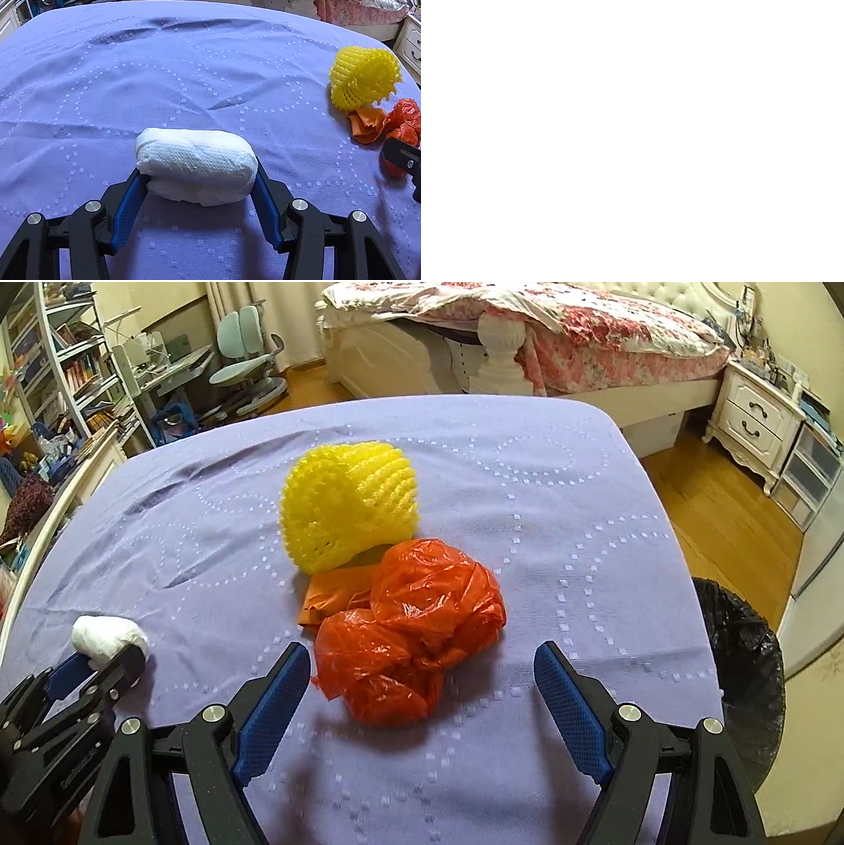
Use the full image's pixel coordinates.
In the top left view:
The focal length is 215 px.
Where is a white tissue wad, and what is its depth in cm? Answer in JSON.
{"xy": [195, 165], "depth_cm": 9.5}
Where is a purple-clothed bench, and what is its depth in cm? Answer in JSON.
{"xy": [161, 71], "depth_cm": 20.0}
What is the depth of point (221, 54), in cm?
22.0
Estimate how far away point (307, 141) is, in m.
0.15
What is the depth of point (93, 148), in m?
0.14
